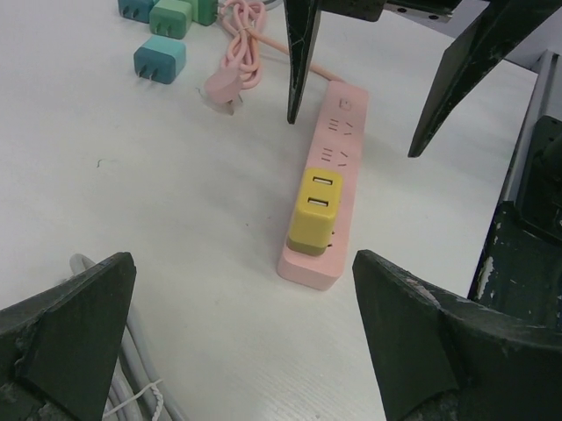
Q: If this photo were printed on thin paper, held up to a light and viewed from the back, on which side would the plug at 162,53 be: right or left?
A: right
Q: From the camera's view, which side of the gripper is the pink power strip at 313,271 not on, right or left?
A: left
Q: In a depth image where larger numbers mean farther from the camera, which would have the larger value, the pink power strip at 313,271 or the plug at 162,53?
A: the plug
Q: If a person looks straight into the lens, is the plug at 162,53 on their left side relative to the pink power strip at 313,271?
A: no
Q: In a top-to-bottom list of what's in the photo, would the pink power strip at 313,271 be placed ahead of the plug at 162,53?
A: no
